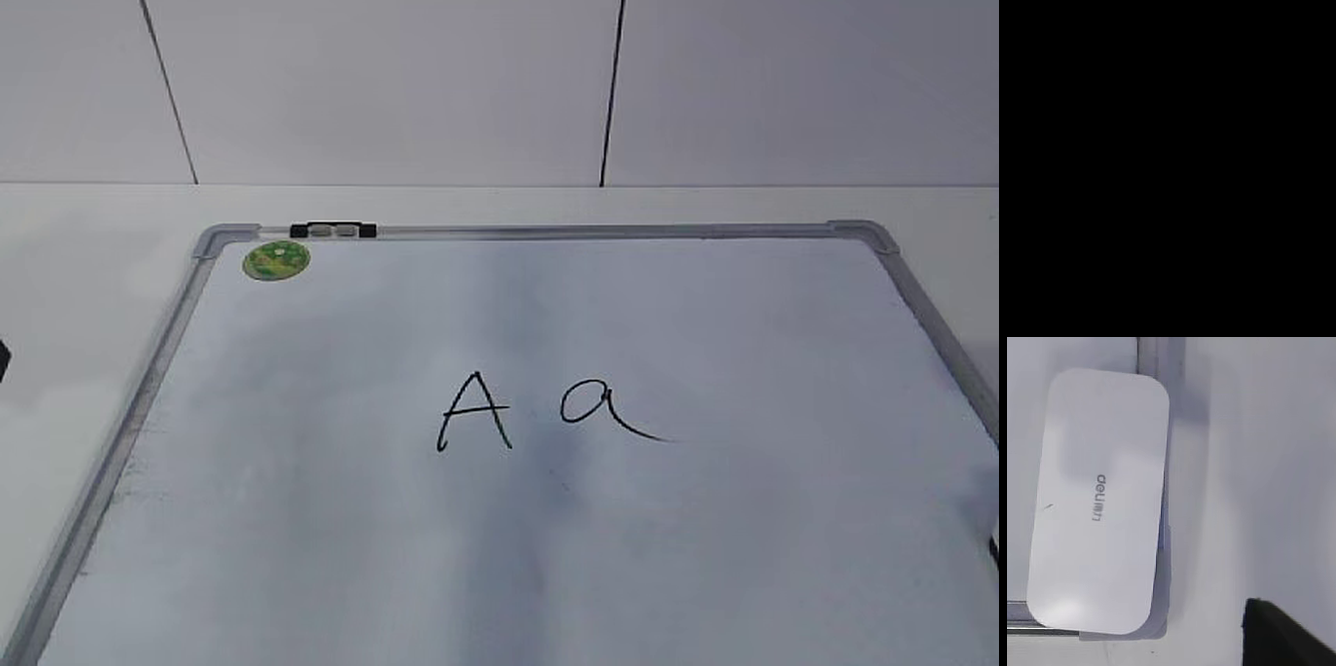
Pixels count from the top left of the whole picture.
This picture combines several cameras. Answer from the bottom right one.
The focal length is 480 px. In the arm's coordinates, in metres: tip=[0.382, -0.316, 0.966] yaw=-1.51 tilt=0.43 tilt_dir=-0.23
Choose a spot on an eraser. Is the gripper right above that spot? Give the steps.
Eraser: pixel (1098, 502)
Going straight down, the gripper lands at: (1084, 580)
Error right in the image ≈ 0.006 m
Error up in the image ≈ 0.039 m
Image right, in the arm's axes = (cos(yaw), sin(yaw)) = (cos(-1.51), sin(-1.51)) = (0.061, -0.998)
Image up, in the arm's axes = (-sin(yaw), cos(yaw)) = (0.998, 0.061)
Move = error right · image right + error up · image up = 0.006 · (0.061, -0.998) + 0.039 · (0.998, 0.061) = (0.039, -0.004) m
Target = tip + move = (0.382, -0.316) + (0.039, -0.004) = (0.421, -0.320) m
Length of the move = √(0.039² + (-0.004)²) = 0.039 m
Lined up (within 0.02 m)? 0.039 ≥ 0.02, so no
